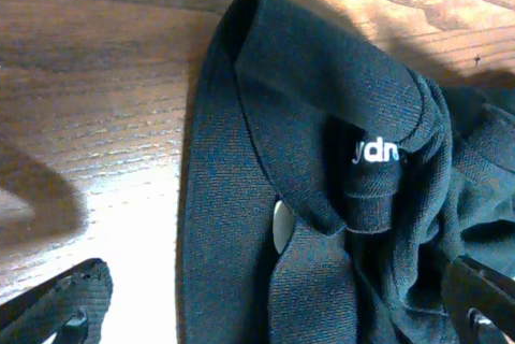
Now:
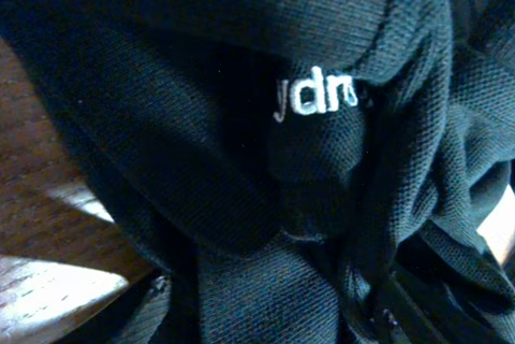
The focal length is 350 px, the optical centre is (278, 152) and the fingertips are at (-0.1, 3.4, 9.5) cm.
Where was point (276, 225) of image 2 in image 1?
[341, 221]
